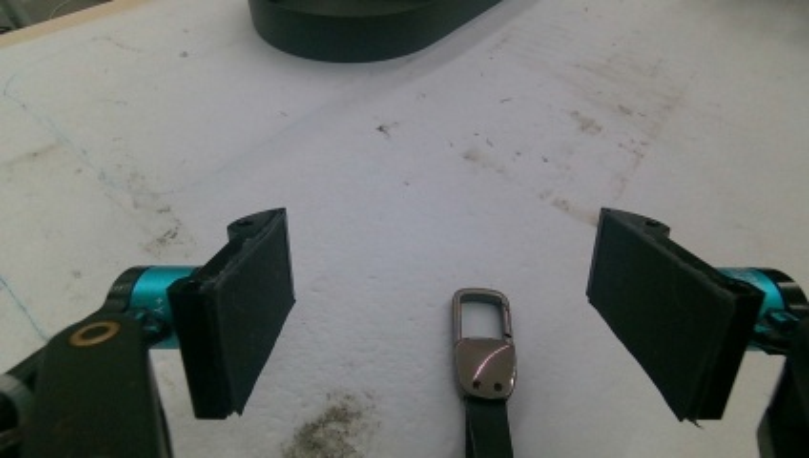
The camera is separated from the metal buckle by 141 mm.
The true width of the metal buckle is 20 mm.
